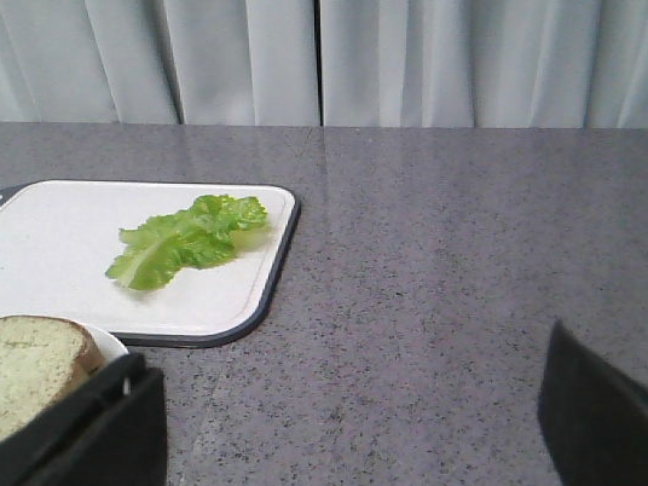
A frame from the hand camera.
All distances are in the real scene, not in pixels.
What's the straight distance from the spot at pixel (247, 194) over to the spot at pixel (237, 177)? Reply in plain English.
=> approx 56mm
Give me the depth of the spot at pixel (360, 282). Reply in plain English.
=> The depth is 501mm.
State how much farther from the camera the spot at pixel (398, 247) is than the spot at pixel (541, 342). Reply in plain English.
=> Approximately 111mm.
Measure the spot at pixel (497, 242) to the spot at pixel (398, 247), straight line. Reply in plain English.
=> About 91mm, straight-line.
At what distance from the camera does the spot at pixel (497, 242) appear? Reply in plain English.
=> 543mm from the camera.
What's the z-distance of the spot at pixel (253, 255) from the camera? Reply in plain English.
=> Depth: 530mm.
